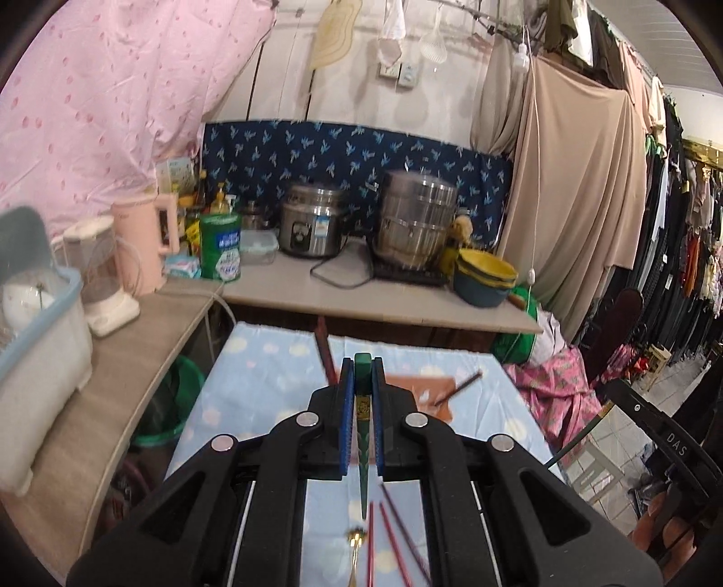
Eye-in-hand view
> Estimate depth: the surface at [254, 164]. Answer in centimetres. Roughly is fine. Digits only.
108
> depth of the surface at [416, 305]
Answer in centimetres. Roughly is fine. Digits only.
84
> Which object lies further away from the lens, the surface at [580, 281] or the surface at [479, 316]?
surface at [580, 281]
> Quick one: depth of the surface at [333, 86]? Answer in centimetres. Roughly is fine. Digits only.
102
